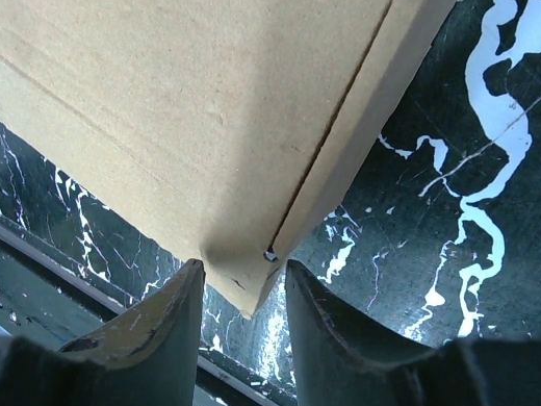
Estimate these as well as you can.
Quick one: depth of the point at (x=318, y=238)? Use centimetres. about 17.8 centimetres
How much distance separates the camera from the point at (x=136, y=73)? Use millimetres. about 122 millimetres
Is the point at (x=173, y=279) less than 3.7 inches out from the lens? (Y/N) N
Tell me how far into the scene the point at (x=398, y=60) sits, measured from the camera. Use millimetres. about 95 millimetres
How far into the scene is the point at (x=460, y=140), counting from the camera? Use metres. about 0.135 metres
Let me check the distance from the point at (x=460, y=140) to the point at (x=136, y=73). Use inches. about 4.1 inches
